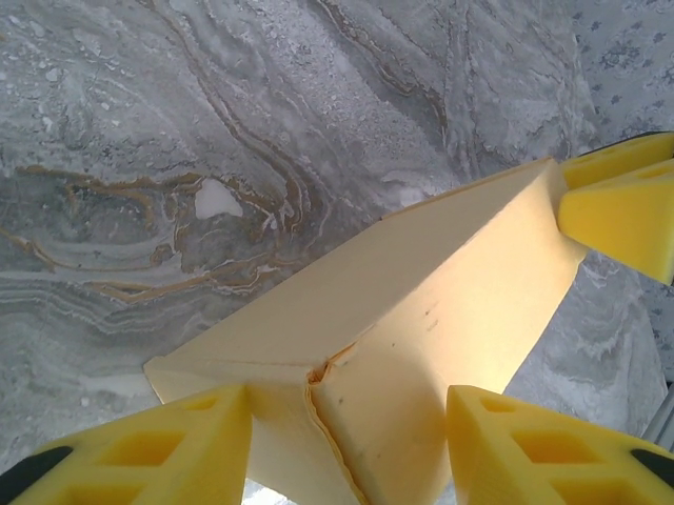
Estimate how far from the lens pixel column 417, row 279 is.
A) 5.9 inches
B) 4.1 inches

B

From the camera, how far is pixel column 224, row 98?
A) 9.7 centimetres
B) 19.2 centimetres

B

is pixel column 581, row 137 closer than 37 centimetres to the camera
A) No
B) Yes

A

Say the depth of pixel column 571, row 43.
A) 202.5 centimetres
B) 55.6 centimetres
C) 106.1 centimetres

B

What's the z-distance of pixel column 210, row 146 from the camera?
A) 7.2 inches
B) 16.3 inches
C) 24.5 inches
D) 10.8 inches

A

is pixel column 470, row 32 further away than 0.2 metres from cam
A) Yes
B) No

A

